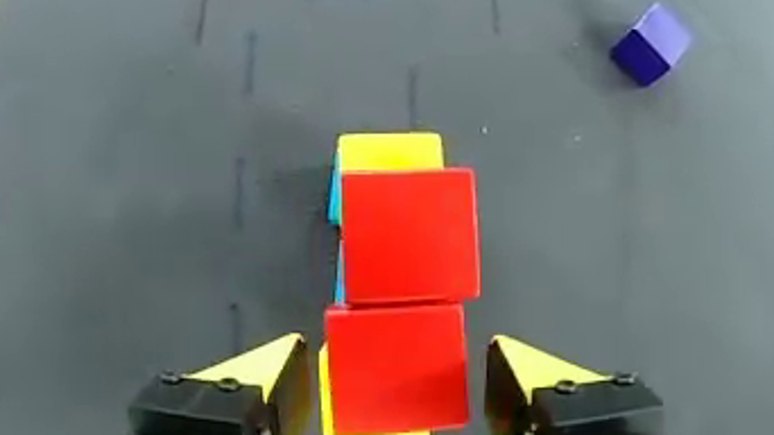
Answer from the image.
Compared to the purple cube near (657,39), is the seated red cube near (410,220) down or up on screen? Down.
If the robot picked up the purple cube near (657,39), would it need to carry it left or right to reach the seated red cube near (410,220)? Left.
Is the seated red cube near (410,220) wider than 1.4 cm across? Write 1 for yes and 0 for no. 1
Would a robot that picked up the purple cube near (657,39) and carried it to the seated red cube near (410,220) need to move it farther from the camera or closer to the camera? Closer.
